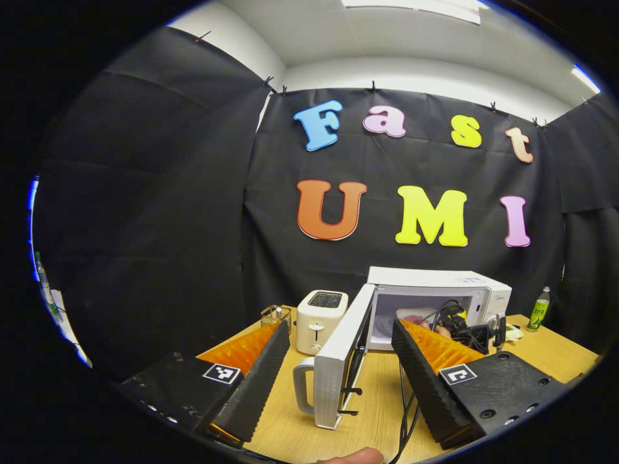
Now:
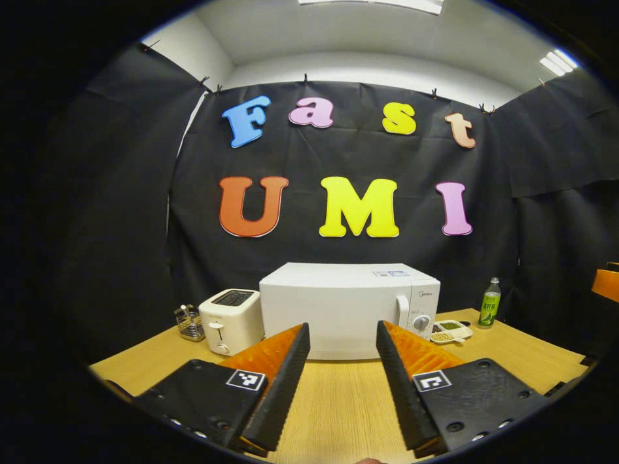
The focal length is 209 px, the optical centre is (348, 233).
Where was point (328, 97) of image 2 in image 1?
[398, 106]
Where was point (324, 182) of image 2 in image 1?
[400, 190]
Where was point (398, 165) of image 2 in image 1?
[467, 177]
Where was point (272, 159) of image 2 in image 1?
[349, 165]
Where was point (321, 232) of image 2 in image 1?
[397, 238]
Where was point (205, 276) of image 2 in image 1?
[279, 276]
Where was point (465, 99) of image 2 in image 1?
[521, 112]
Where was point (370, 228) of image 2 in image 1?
[442, 237]
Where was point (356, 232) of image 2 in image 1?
[430, 240]
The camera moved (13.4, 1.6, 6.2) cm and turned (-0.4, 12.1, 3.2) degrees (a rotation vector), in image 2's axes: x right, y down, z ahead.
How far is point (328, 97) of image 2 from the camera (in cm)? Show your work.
Same point in image 1: (398, 106)
Lens distortion: too large to triangulate
Depth by eye ≈ 86.5 cm
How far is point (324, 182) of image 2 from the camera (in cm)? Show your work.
Same point in image 1: (400, 190)
Lens distortion: too large to triangulate
Depth by eye ≈ 84.2 cm
